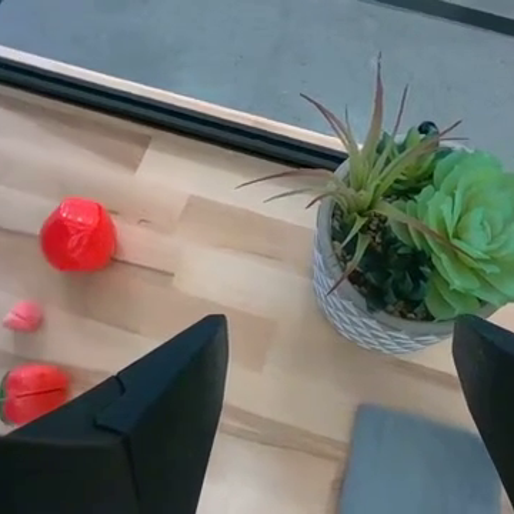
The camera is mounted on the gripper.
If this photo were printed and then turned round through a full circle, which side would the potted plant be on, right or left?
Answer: right
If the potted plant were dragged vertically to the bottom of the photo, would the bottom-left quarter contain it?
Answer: no
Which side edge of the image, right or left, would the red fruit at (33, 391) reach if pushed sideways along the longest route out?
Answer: right
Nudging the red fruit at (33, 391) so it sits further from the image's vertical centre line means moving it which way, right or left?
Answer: left
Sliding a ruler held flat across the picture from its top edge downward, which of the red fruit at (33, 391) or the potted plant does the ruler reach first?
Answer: the potted plant
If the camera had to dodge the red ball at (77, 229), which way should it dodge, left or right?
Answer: right
